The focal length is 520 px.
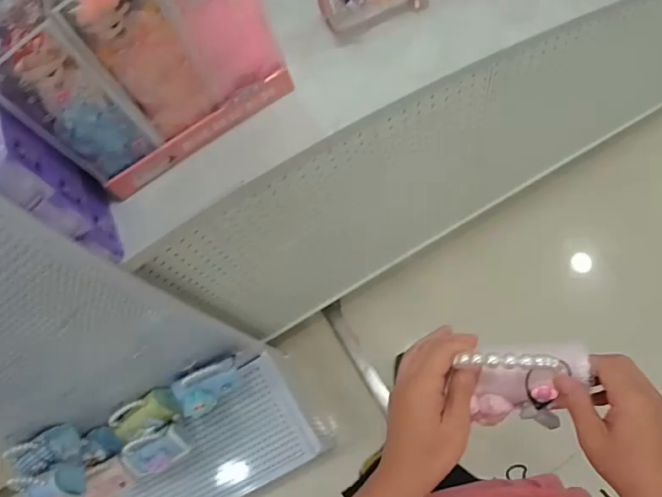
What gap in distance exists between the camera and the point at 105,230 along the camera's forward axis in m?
0.621

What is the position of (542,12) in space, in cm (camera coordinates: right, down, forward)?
(30.7, -36.6, 68.4)

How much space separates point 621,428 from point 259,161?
529 mm

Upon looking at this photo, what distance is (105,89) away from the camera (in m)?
0.526

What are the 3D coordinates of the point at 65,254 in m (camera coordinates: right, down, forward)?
(-0.309, 0.004, 0.540)

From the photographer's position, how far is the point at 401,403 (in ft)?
1.279

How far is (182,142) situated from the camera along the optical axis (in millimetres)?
649

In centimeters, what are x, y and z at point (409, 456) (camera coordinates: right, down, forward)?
(5.7, 16.1, 37.5)

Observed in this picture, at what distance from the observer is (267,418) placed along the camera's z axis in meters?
1.233

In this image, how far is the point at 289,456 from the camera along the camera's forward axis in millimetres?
1223

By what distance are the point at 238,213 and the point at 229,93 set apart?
0.197 m

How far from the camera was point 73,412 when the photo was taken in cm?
93.4

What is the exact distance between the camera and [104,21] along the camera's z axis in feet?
1.413

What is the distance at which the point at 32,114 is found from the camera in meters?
0.477
